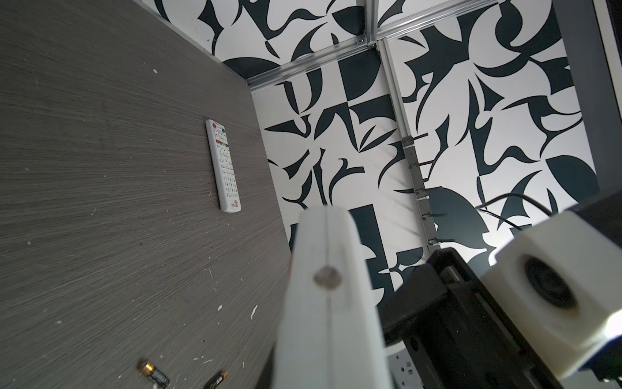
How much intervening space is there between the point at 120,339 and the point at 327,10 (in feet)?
2.35

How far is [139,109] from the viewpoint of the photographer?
37.1cm

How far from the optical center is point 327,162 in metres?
0.83

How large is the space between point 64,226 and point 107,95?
0.546 ft

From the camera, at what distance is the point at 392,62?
73.3 centimetres

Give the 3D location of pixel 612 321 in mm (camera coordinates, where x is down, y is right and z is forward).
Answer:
(37, 94, 73)

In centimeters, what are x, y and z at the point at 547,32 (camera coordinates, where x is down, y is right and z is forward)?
(-44.0, 68.7, 65.9)

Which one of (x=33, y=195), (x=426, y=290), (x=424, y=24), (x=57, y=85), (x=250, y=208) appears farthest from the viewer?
(x=424, y=24)

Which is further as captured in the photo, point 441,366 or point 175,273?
point 175,273

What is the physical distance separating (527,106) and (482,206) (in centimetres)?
30.7

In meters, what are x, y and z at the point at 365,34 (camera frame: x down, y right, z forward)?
(-0.453, 0.166, 0.719)

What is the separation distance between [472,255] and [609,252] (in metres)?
0.81

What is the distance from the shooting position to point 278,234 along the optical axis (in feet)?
2.46

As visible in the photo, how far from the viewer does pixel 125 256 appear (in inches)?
12.07

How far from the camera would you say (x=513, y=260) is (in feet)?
0.33

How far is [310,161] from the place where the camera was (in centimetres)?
84.0

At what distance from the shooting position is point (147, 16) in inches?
16.84

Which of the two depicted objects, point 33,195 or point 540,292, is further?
point 33,195

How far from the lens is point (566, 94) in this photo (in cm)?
66.0

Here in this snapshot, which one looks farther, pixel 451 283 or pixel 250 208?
pixel 250 208

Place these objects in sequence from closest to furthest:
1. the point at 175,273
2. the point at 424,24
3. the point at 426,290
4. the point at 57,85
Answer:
the point at 426,290 < the point at 57,85 < the point at 175,273 < the point at 424,24

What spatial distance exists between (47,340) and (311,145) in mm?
703

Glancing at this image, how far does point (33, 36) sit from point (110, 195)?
16.6 centimetres
